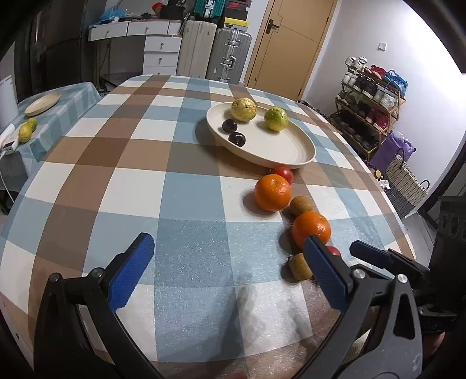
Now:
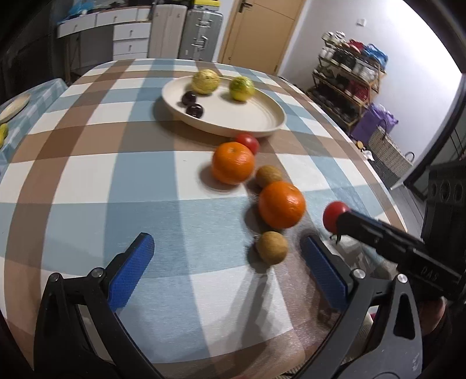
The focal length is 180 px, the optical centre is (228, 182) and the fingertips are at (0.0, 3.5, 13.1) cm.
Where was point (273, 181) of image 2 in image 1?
[305, 210]
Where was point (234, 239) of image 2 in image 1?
[271, 258]
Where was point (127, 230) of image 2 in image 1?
[178, 244]
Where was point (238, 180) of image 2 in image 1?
[278, 208]
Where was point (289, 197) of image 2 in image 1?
[318, 225]
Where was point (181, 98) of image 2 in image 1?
[222, 124]
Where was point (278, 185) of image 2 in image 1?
[309, 215]
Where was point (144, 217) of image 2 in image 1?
[194, 234]
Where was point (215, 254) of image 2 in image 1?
[255, 270]
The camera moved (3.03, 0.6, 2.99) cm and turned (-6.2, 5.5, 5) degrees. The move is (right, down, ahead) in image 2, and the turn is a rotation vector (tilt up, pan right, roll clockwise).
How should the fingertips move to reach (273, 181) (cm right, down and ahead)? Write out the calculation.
Match in image 1: (305, 210)
Lens distortion: too large to triangulate
Depth by eye ~ 19.8 cm
Right of the camera ~ 5.1 cm
Down from the camera ~ -0.2 cm
From the fingertips = (right, down, depth) - fingertips = (5.1, -0.2, 19.8) - (0.0, 3.5, 13.1) = (5.1, -3.7, 6.7) cm
If I closed now, would that point be between the fingertips? no
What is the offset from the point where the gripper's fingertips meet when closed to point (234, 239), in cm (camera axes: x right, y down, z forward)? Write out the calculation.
Match in image 1: (271, 258)
Lens distortion: too large to triangulate
Depth by eye ~ 16.6 cm
Right of the camera ~ 0.6 cm
Down from the camera ~ 5.4 cm
From the fingertips = (right, down, depth) - fingertips = (0.6, 5.4, 16.6) - (0.0, 3.5, 13.1) = (0.6, 1.9, 3.5) cm
If I closed now, would that point be between the fingertips? no
